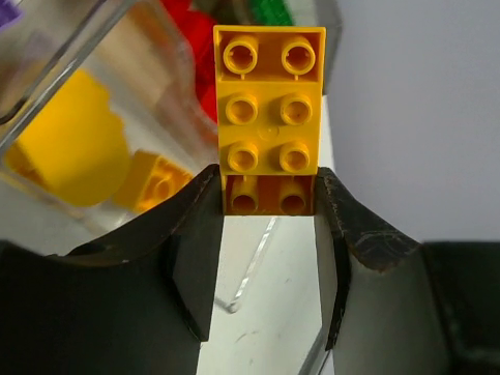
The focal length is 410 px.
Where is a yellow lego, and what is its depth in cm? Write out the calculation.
Pixel: (269, 66)
Endpoints: (270, 27), (270, 213)
Apparent span = 213 − 27 = 186 px
Physical span ≈ 6.3 cm
Distance = focal length × physical span / apparent span = 410 × 6.3 / 186 = 13.9 cm
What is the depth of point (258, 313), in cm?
37.3
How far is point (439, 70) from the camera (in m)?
0.462
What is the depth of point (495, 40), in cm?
42.5
